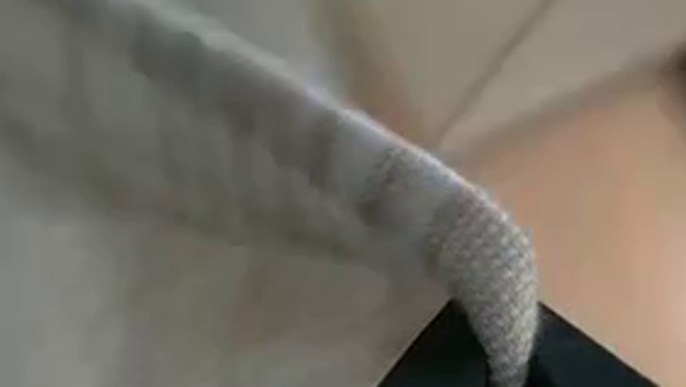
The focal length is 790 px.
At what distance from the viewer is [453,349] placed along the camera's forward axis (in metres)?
0.085

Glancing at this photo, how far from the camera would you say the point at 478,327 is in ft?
0.292

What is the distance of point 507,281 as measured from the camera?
0.301ft

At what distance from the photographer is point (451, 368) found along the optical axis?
79 mm

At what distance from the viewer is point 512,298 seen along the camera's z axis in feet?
0.303

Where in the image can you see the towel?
(475, 276)
